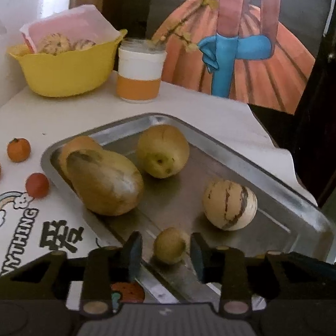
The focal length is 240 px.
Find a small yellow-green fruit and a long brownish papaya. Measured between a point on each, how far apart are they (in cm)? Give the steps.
Small yellow-green fruit: pixel (170, 245), depth: about 16.4 cm
Long brownish papaya: pixel (106, 182), depth: about 16.8 cm
Offset across the image: about 6.4 cm
Depth offset = 16.8 - 16.4 = 0.4 cm
Straight-line distance = sqrt(offset across the image^2 + depth offset^2) = sqrt(6.4^2 + 0.4^2) = 6.4 cm
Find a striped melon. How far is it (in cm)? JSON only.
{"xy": [230, 205], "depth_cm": 18.7}
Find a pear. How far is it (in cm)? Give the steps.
Pixel: (162, 151)
Opposite edges: (136, 157), (188, 144)
Size in pixels = sqrt((188 - 136)^2 + (157 - 144)^2) = 54 px
Physical size: about 5.5 cm
Depth = focal length * physical size / size in pixels = 240 * 5.5 / 54 = 24.4 cm
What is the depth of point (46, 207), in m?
0.198
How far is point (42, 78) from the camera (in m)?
0.322
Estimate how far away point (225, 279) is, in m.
0.077
